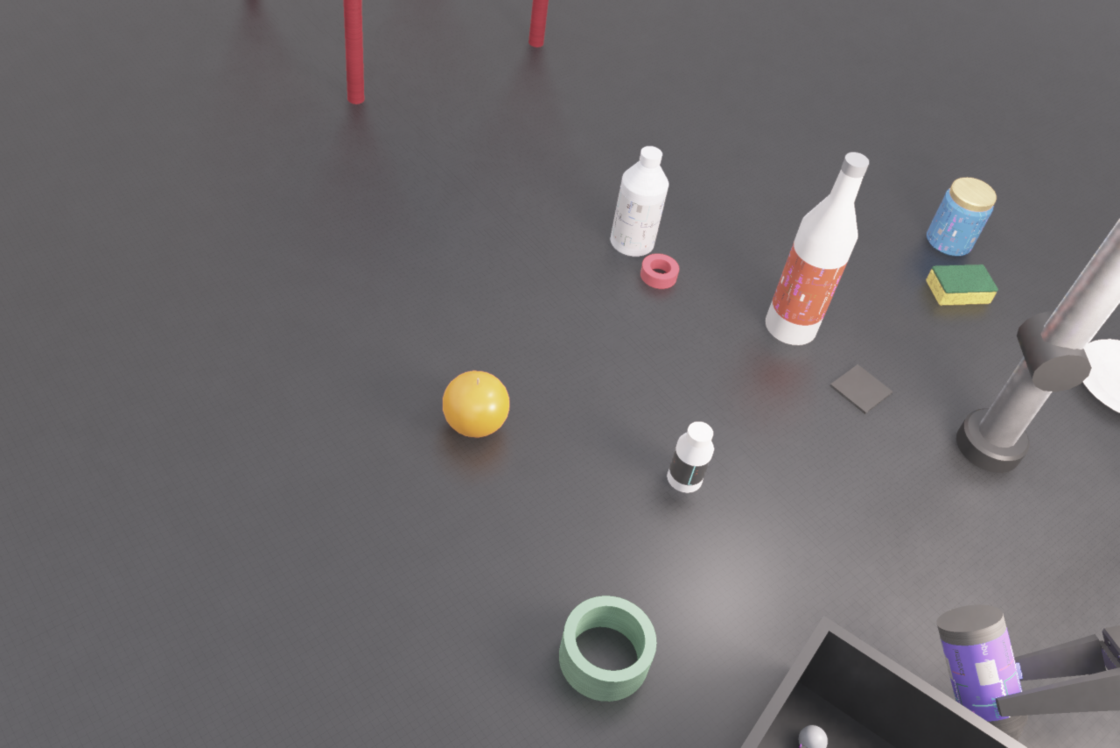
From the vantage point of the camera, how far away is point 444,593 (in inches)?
47.49

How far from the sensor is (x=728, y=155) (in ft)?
5.96

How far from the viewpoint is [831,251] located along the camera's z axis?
1.40 metres

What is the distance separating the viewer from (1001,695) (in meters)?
1.08

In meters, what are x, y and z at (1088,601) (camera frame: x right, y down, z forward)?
(0.644, 0.277, 1.299)

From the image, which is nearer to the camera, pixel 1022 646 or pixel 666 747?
pixel 666 747

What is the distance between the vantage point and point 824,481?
1375 mm

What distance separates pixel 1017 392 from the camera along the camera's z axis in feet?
4.38

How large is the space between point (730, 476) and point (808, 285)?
29.1 centimetres

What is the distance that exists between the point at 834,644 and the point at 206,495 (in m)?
0.73

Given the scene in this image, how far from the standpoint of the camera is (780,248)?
1.67 meters

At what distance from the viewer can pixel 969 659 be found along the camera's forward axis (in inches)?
42.51

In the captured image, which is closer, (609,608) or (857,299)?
(609,608)

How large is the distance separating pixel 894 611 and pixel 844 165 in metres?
0.55

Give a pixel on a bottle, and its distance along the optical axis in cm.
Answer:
(691,458), 128.8 cm

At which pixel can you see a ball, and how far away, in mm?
[813, 737], 1110 mm

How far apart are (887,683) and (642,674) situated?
250mm

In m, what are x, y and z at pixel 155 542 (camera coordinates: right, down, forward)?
(-0.459, 0.191, 1.207)

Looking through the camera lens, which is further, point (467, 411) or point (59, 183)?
point (59, 183)
